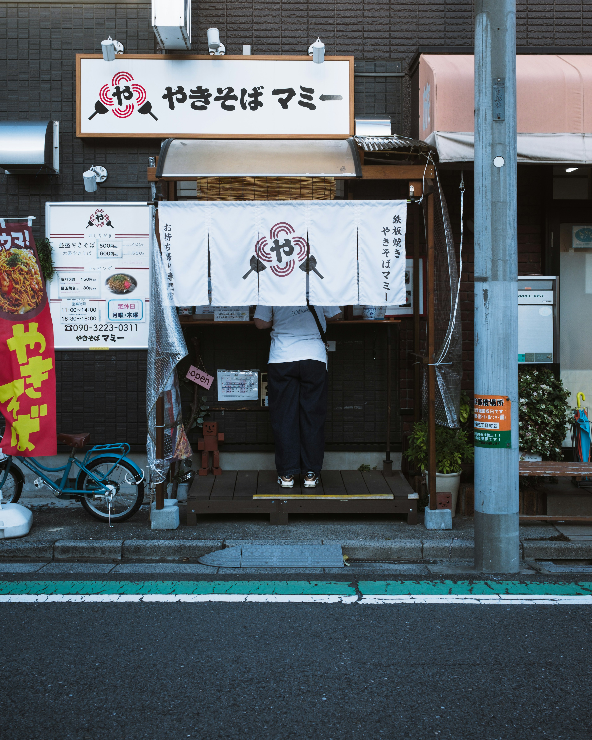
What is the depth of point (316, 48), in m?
6.816
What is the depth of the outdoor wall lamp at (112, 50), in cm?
681.6
